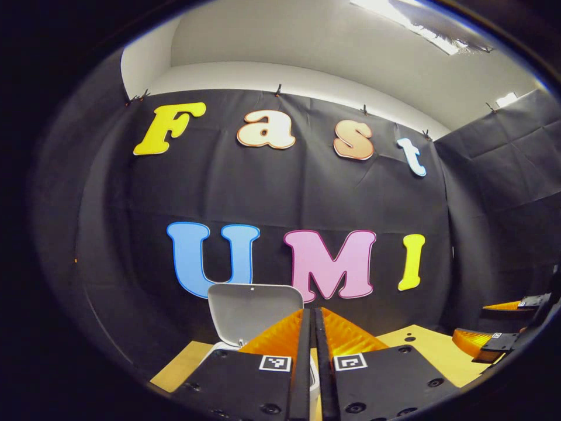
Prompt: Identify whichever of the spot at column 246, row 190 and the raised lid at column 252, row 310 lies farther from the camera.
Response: The spot at column 246, row 190

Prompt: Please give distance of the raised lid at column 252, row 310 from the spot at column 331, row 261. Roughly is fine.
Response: 0.38 meters

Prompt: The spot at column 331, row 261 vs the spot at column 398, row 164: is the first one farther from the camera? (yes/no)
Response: No

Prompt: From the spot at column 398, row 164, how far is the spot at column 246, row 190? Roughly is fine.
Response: 0.68 meters

